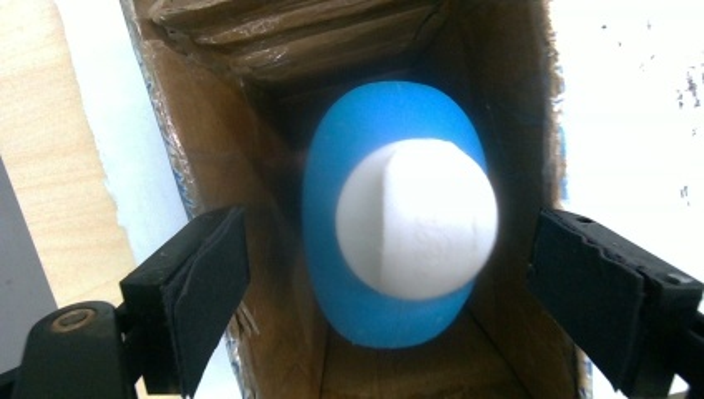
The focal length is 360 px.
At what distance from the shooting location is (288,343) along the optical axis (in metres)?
0.142

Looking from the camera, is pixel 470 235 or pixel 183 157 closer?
pixel 470 235

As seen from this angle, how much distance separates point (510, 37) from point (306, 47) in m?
0.085

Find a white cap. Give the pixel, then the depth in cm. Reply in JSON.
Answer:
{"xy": [399, 225], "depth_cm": 6.7}

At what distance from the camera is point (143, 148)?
0.264 meters

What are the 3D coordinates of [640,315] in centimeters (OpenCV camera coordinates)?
(5.0, 2.0, 6.2)

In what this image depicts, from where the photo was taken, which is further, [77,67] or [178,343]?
[77,67]

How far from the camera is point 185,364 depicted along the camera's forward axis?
2.48 inches

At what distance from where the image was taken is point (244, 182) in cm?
12.9

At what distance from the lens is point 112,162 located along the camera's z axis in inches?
10.41

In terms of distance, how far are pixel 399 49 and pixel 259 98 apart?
2.99 inches

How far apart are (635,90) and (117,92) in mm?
375

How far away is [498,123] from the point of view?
0.399ft

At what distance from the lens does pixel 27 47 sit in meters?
0.263

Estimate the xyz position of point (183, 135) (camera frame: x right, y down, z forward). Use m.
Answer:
(-0.046, -0.018, 0.098)

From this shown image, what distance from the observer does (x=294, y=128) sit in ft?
0.818

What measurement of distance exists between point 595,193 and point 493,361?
180 mm
